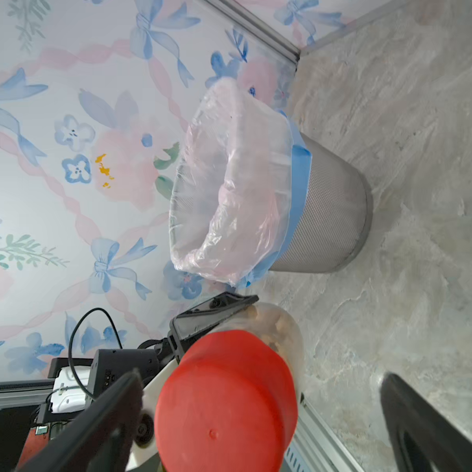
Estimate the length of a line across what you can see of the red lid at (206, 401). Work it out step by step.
Actual span ≈ 7.0 cm
Endpoints: (157, 401), (296, 401)
Span in the image = 296 − 157 = 139 px
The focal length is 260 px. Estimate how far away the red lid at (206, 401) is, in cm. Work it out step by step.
Distance = focal length × actual span / span in the image = 260 × 7.0 / 139 = 13.1 cm
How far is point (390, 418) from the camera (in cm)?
8.8
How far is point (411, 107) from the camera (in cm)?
43.7
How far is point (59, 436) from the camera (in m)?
0.066
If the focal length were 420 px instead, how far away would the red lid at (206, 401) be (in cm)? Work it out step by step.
Distance = focal length × actual span / span in the image = 420 × 7.0 / 139 = 21.2 cm
